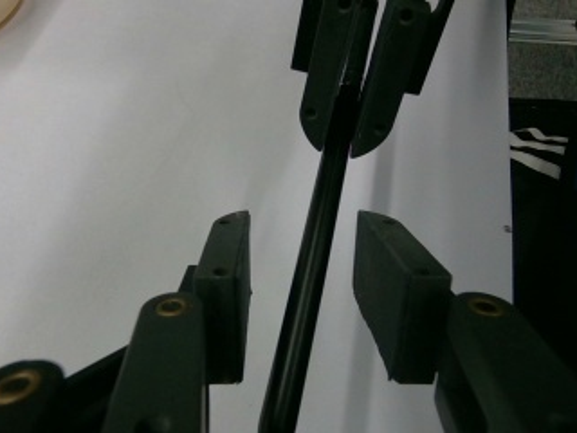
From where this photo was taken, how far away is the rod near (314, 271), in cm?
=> Around 8.6 centimetres.
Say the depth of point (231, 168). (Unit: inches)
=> It's about 7.4 inches away.
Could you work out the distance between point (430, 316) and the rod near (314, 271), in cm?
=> I'd say 2.5 centimetres.
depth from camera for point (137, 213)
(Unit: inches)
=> About 7.1 inches from the camera.
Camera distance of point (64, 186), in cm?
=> Estimated at 18.8 centimetres.
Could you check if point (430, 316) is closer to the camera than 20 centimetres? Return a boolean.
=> True
